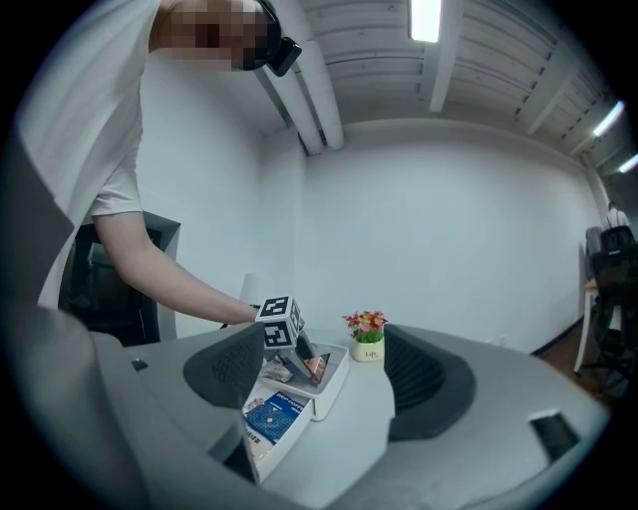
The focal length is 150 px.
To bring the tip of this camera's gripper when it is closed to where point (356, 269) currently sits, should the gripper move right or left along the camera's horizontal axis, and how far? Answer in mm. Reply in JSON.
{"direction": "right", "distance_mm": 294}

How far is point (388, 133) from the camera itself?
3.994 ft

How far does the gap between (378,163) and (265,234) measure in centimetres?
117.4

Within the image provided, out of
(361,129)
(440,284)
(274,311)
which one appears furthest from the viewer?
(361,129)

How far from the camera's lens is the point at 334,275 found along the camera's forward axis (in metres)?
1.178

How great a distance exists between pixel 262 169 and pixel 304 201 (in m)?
0.527

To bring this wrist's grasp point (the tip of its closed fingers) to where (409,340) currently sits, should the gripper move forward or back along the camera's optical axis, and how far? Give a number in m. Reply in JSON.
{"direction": "back", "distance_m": 0.045}

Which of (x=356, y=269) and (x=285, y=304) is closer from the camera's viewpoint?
(x=285, y=304)

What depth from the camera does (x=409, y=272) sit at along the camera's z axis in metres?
1.024

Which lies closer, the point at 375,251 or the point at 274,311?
the point at 274,311

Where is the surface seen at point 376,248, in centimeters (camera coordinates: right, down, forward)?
(44.0, -1.8, 111.8)

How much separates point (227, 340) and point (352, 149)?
1.664m

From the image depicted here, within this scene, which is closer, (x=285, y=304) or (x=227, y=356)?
(x=227, y=356)

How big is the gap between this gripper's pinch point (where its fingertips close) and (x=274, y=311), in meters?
0.177

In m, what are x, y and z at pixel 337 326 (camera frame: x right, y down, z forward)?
(0.142, 0.595, 1.105)

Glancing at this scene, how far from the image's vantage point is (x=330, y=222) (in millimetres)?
1246

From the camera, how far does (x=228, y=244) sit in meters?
0.916

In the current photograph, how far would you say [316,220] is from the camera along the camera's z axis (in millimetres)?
1279

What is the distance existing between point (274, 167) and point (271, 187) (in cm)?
21.8

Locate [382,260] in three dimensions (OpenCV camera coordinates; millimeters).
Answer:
(480, 73, 1093)

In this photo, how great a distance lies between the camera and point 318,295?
1.186m

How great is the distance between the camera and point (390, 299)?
3.393 feet

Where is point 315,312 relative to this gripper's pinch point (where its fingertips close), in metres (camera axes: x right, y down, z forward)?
(-0.025, 0.448, 1.063)

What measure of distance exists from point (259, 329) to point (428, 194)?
1.444 metres

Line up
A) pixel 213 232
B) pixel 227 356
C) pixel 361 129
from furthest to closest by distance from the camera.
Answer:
pixel 361 129 → pixel 213 232 → pixel 227 356

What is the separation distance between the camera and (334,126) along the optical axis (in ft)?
3.567

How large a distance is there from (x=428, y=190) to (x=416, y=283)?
0.775 m
